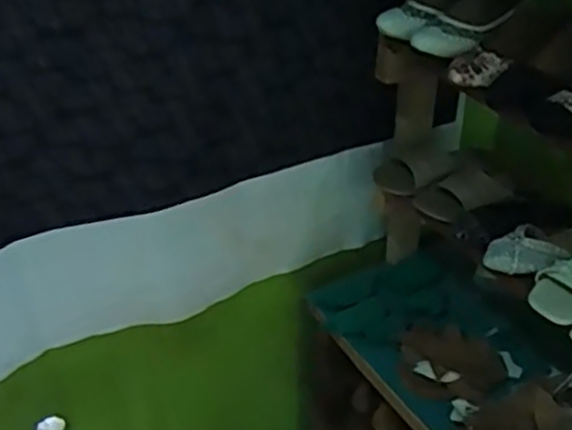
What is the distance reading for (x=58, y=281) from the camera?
1161mm

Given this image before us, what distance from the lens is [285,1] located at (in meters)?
1.108

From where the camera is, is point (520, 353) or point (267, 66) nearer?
point (267, 66)

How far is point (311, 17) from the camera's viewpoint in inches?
43.38

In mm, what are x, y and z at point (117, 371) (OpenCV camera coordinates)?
(-302, 282, 1305)

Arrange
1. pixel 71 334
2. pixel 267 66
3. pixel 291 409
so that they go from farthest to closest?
pixel 291 409, pixel 71 334, pixel 267 66

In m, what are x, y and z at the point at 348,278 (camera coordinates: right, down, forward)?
(0.121, 0.121, 1.367)

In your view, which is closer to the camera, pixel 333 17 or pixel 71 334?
pixel 333 17

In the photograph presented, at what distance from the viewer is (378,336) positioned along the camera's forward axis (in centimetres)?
122.9

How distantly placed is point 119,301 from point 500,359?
651mm

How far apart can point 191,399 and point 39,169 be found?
1.906 ft

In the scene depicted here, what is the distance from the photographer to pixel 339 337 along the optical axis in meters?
1.257

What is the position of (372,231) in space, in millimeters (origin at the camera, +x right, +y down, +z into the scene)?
(172, 34, 1419)

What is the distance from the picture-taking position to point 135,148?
110.8 centimetres

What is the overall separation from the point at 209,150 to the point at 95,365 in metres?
0.440

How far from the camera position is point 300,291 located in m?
1.379

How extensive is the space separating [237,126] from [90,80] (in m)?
0.232

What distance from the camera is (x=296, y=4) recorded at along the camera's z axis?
110.4cm

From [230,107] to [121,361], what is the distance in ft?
1.650

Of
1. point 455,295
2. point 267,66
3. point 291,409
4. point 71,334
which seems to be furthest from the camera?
point 291,409

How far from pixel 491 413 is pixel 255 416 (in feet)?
1.930

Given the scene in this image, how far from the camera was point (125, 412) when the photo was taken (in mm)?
1375
